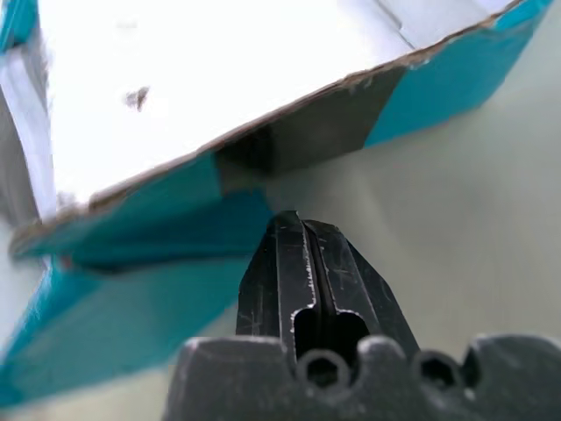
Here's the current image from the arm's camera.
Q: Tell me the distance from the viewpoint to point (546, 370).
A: 4.7 cm
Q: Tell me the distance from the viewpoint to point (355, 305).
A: 6.1 cm
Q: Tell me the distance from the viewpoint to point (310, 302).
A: 6.1 cm
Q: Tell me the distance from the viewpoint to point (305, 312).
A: 6.0 cm
